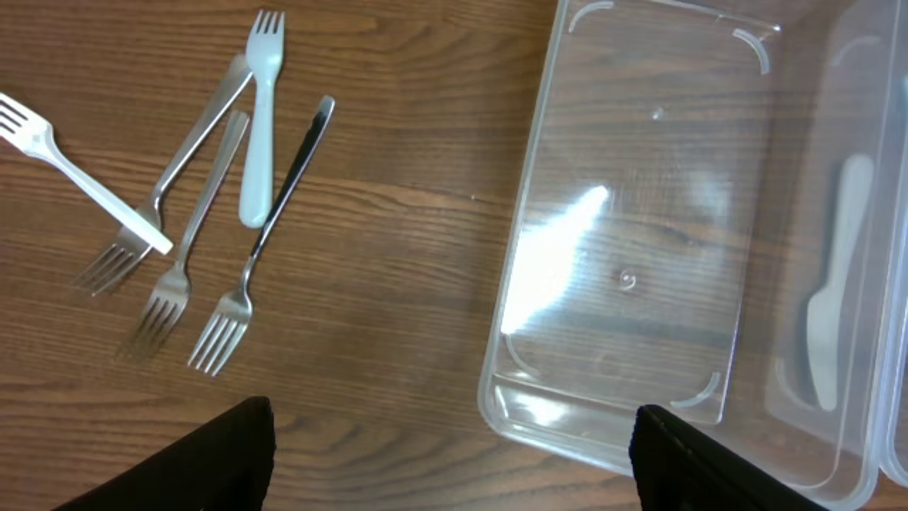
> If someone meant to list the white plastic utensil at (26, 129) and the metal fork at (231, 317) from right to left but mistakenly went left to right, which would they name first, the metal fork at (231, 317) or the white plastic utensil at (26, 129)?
the white plastic utensil
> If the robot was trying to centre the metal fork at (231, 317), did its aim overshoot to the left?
no
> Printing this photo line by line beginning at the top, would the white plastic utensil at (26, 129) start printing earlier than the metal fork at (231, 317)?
yes
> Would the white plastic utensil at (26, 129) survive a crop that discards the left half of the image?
no
